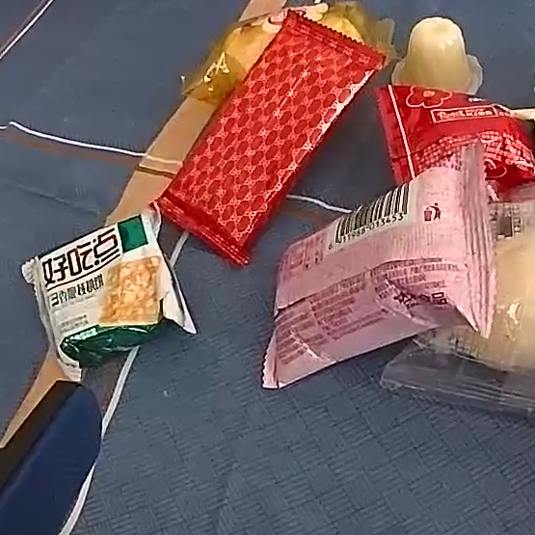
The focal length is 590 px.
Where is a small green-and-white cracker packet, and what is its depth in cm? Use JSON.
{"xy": [104, 294], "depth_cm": 23.4}
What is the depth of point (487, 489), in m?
0.198
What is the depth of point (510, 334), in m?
0.191
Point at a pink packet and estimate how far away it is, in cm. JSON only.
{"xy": [379, 275], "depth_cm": 18.8}
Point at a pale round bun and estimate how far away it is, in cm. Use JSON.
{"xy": [533, 299], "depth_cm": 19.3}
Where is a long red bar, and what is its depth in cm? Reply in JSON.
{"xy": [278, 135], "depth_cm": 27.1}
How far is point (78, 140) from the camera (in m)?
0.320
